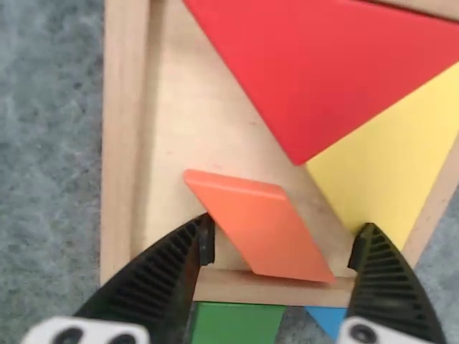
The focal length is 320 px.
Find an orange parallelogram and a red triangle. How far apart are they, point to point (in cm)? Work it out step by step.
Orange parallelogram: at (262, 226), depth ≈ 11.5 cm
Red triangle: at (323, 64), depth ≈ 9.7 cm
Difference in the image plane ≈ 5.4 cm
Depth difference = 11.5 - 9.7 = 1.8 cm
Distance = sqrt(difference in the image plane^2 + depth difference^2) = sqrt(5.4^2 + 1.8^2) = 5.7 cm
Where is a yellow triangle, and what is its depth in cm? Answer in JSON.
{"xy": [380, 158], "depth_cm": 11.0}
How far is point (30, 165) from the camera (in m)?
0.104
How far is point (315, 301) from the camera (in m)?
0.142
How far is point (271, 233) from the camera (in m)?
0.117
